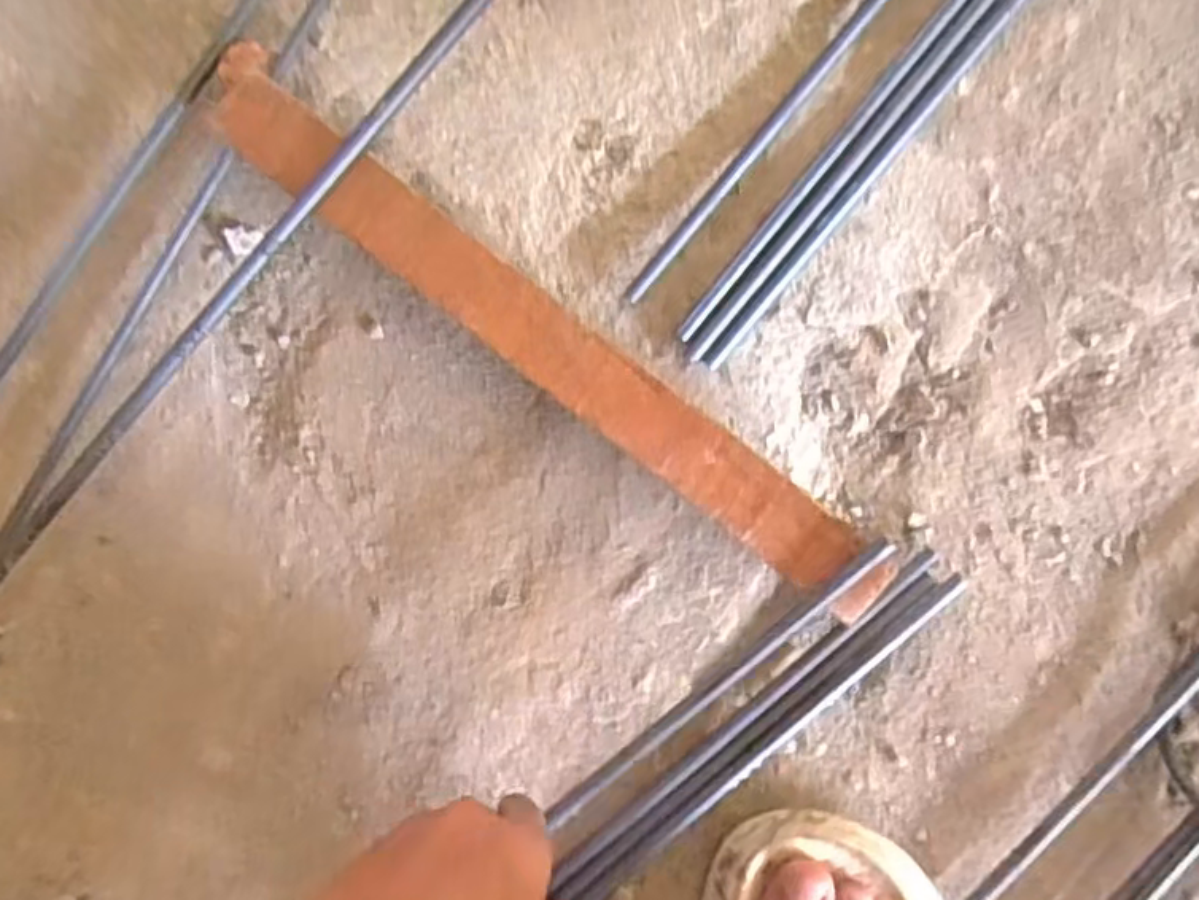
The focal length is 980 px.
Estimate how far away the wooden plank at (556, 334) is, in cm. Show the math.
Endpoints: (218, 75), (835, 576)
Real size ≈ 35.6 cm
Size in the image = sqrt((835 - 218)^2 + (576 - 75)^2) = 795 px
Distance = focal length * real size / size in the image = 980 * 35.6 / 795 = 43.9 cm
